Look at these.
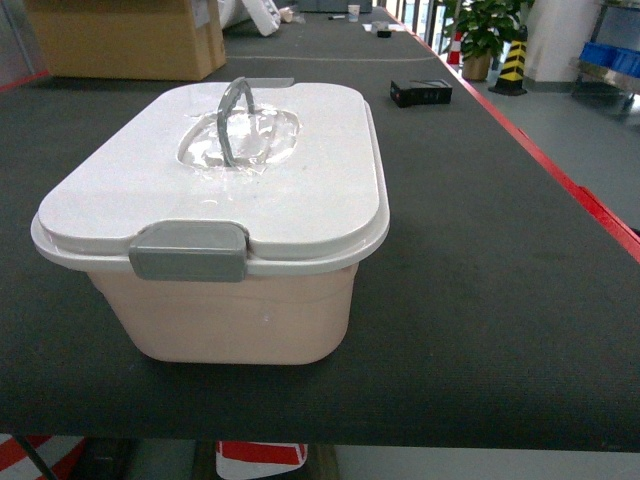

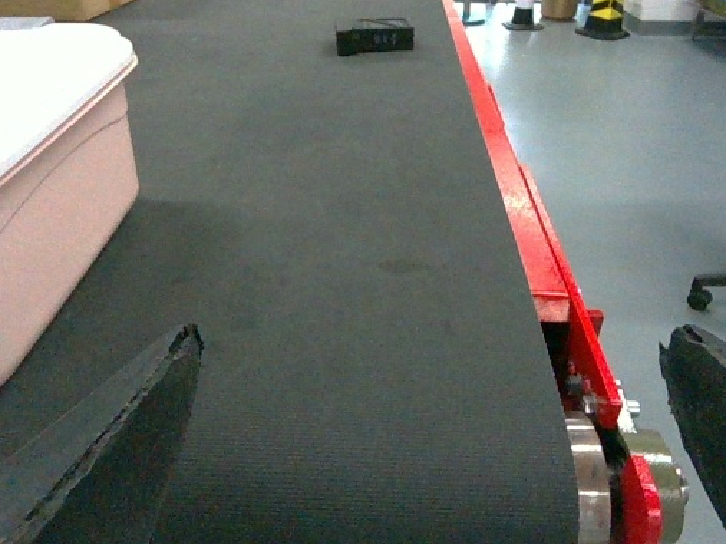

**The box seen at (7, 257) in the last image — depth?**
Approximately 0.337 m.

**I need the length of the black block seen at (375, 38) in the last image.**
Approximately 0.135 m.

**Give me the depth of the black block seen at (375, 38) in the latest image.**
Approximately 0.984 m.

